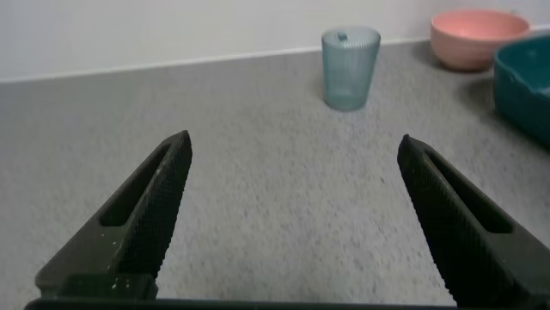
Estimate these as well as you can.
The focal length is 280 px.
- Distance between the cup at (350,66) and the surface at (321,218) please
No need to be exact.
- 9 in.
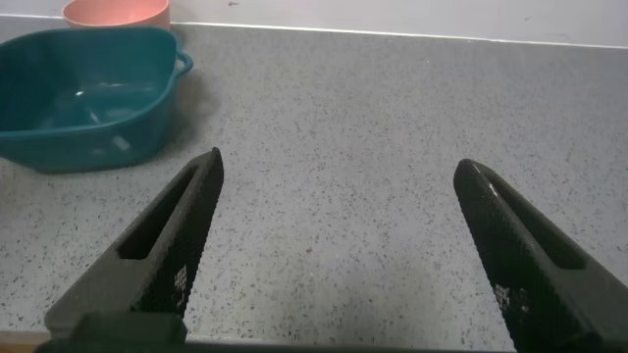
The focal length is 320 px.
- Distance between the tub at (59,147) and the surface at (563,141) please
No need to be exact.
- 22 in.
